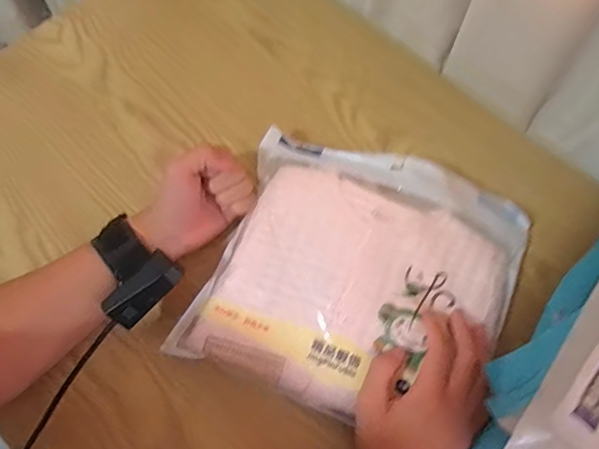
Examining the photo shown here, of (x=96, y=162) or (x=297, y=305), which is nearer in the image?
(x=297, y=305)

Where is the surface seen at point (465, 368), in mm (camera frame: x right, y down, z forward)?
(135, 118, 372)

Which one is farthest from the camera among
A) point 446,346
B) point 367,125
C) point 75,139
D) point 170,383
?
point 367,125

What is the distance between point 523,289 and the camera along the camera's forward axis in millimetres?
472

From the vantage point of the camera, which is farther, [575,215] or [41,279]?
[575,215]

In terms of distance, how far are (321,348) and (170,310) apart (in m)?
0.15

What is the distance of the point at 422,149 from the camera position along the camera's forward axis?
0.52m

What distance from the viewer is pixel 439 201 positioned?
1.457 ft

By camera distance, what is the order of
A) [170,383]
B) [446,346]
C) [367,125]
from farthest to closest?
[367,125] > [170,383] > [446,346]

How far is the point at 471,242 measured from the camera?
1.433ft

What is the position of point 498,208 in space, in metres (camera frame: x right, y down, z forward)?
(0.200, -0.016, 0.458)

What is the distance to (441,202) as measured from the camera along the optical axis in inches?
17.47

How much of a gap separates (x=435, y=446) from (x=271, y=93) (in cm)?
41.1

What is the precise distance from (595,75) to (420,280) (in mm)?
249

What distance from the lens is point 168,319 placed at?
0.44 m

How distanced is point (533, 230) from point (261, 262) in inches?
11.50

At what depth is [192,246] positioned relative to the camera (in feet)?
1.45

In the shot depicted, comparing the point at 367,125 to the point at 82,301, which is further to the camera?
the point at 367,125

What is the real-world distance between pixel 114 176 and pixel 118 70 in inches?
5.45

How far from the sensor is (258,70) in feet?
1.83

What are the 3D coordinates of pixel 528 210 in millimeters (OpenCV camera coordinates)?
(245, -15, 487)

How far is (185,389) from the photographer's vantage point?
422 millimetres

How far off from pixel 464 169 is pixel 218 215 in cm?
27.8
